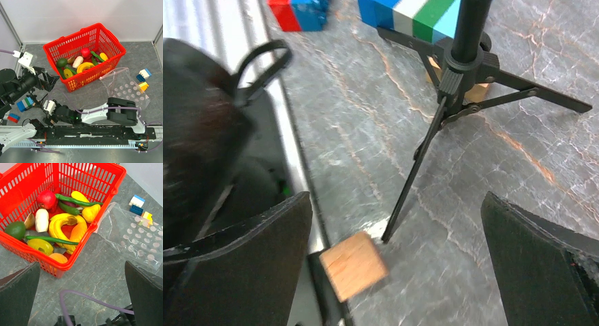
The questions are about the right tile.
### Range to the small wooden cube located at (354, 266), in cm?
17.2

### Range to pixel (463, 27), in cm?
14.4

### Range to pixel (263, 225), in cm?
10.1

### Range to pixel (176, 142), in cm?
9.8

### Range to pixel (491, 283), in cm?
18.8

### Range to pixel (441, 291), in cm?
18.9

